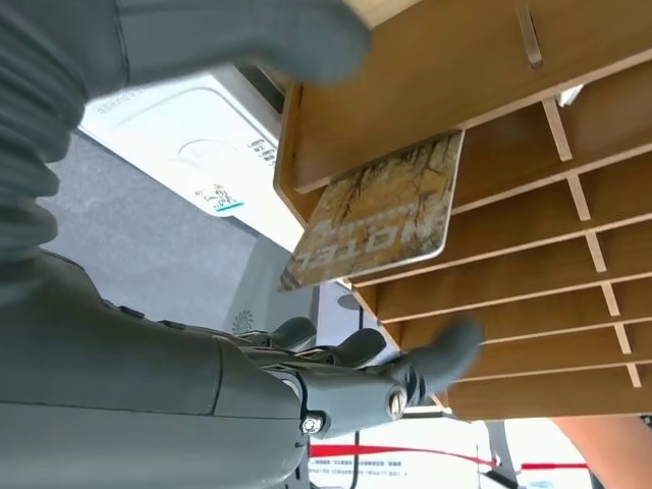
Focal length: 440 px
Need depth of pixel <378, 310> from the camera. A rough figure will do.
Answer:
Maybe 214mm.
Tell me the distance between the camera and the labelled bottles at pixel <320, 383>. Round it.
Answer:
I can't spot any labelled bottles.
box visible?
Answer:
Yes.
